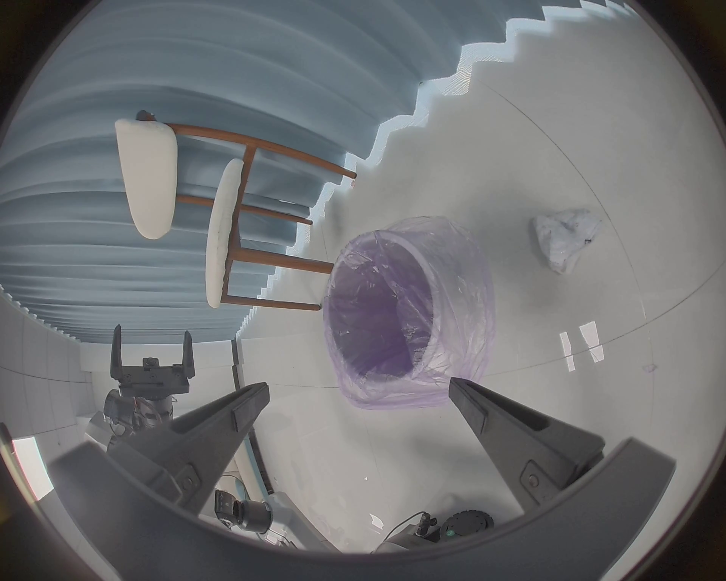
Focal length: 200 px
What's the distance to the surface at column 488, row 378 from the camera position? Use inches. Close to 13.8 inches.
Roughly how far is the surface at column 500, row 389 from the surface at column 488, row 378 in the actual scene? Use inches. About 1.3 inches.
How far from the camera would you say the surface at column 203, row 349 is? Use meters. Approximately 2.749 meters.
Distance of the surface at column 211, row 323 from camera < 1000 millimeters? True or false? false
